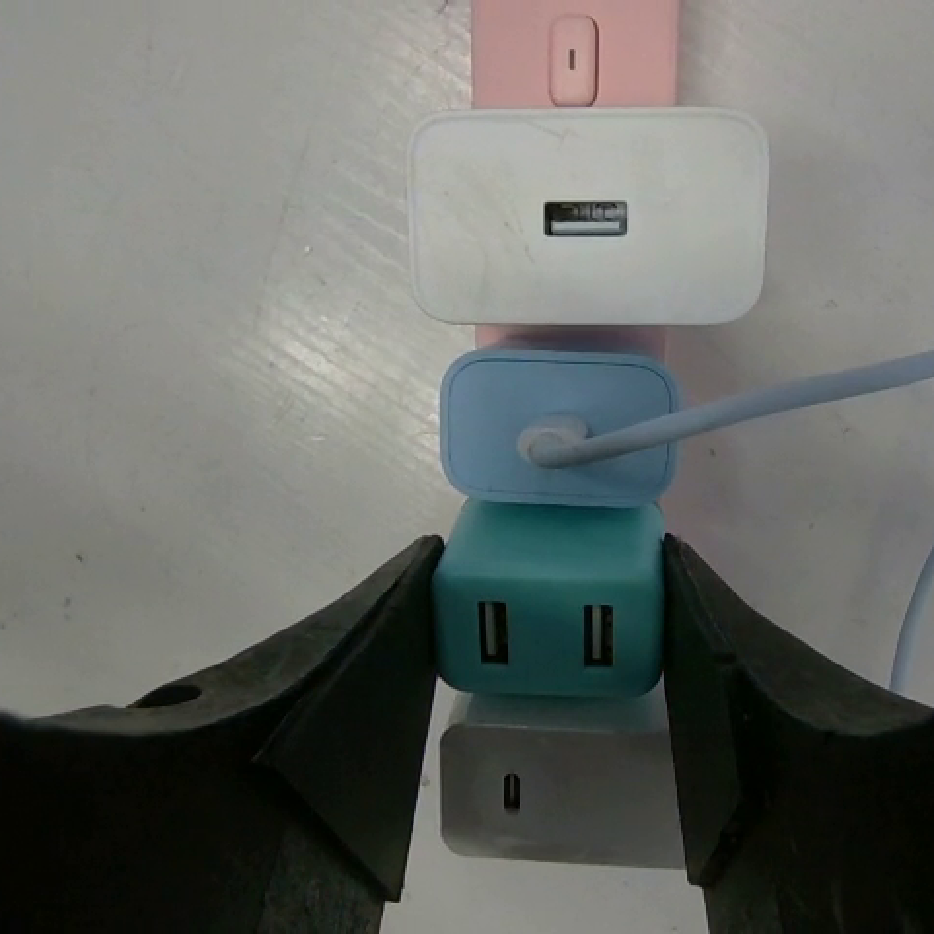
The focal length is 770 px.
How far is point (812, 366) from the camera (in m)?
0.20
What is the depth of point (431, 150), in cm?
11.2
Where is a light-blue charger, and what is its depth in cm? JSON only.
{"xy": [602, 399], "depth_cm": 13.1}
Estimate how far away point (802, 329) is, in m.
0.20
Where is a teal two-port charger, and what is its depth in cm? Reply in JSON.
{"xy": [549, 594], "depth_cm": 12.6}
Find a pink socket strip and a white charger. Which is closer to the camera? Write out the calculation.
Pink socket strip: pixel (573, 49), depth ~ 15.8 cm
White charger: pixel (592, 215), depth ~ 11.3 cm
Depths: 11.3 < 15.8
Answer: white charger
